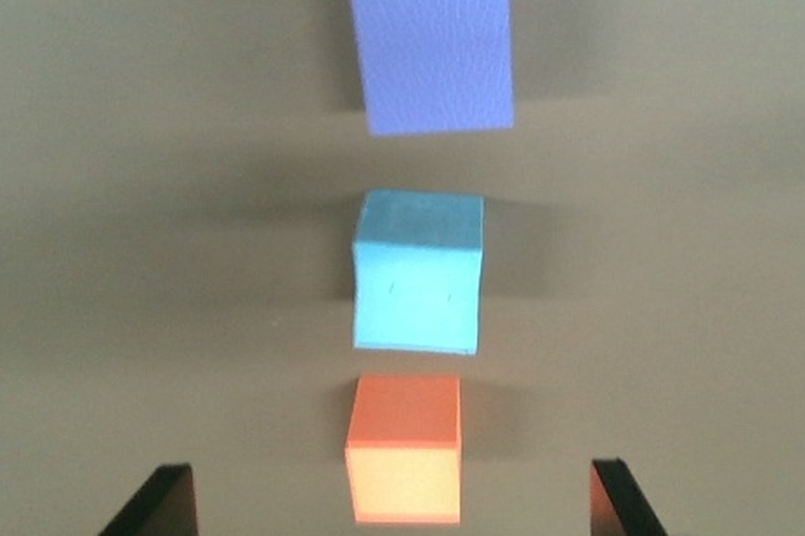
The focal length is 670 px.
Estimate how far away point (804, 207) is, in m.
0.350
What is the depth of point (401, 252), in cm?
31.5
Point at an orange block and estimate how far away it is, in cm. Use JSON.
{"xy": [405, 448], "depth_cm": 37.1}
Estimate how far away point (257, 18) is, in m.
0.320
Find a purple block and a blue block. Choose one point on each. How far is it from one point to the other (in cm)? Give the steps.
Purple block: at (434, 47), depth ≈ 26.5 cm
Blue block: at (418, 271), depth ≈ 31.7 cm
Difference across the image ≈ 9.2 cm
Depth difference = 31.7 - 26.5 = 5.2 cm
Total distance = sqrt(difference across the image^2 + depth difference^2) = sqrt(9.2^2 + 5.2^2) = 10.6 cm
